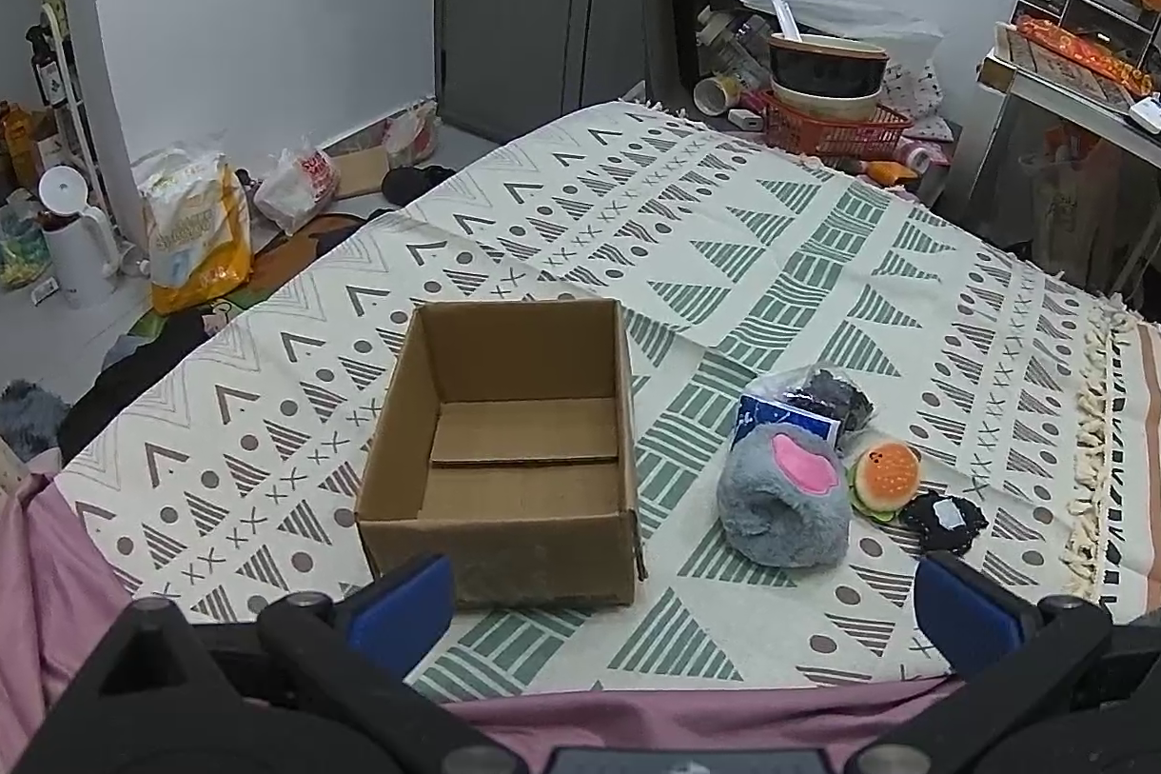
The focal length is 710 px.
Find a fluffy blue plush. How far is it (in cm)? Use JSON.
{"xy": [771, 520], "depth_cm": 44.4}
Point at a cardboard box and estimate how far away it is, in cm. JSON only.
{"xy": [501, 465], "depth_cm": 50.0}
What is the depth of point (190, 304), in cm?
115.0
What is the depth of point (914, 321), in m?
0.67
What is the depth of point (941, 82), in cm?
115.6
